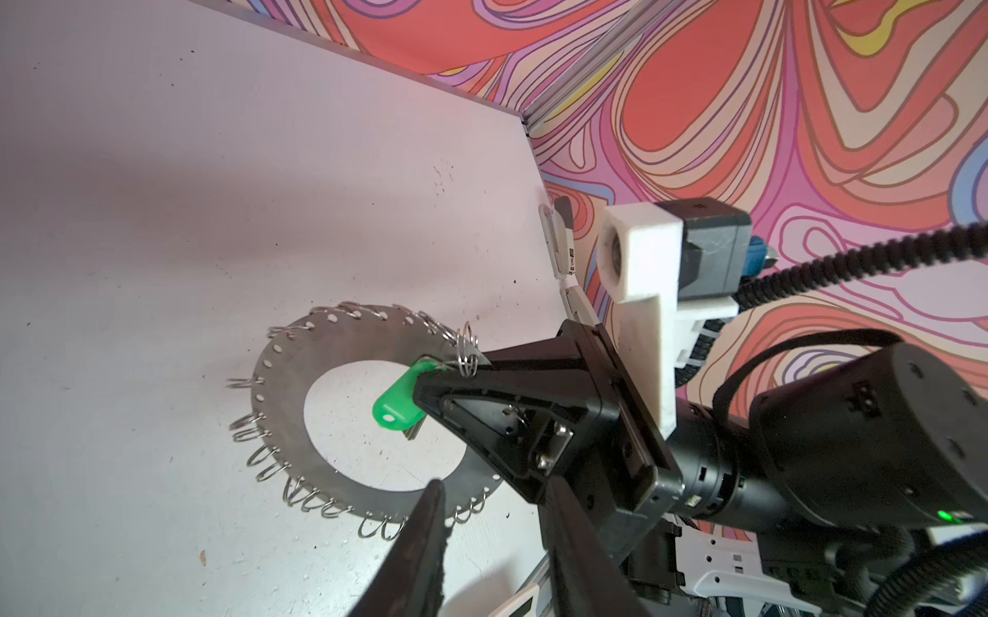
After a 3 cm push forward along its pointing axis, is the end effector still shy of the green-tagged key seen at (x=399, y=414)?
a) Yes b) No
a
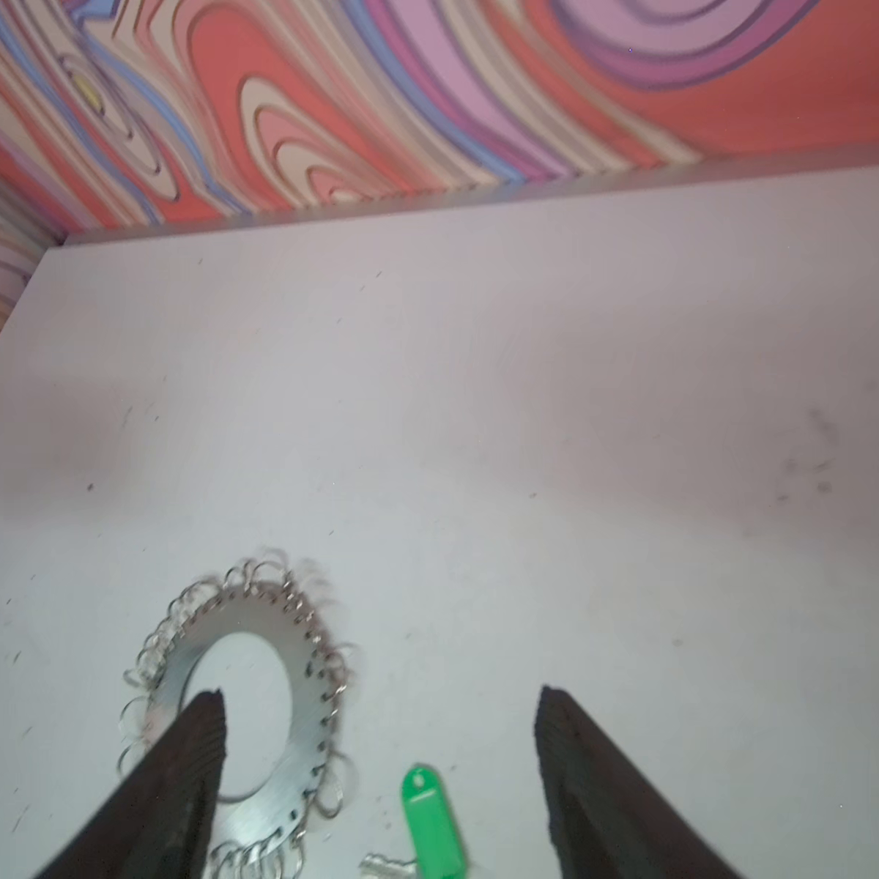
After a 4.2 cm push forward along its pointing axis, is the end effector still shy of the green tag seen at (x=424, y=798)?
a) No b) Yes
b
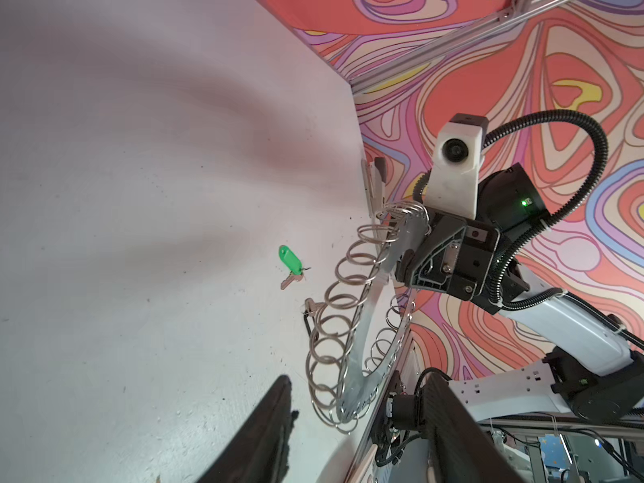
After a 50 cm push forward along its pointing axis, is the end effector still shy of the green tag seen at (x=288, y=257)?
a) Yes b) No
b
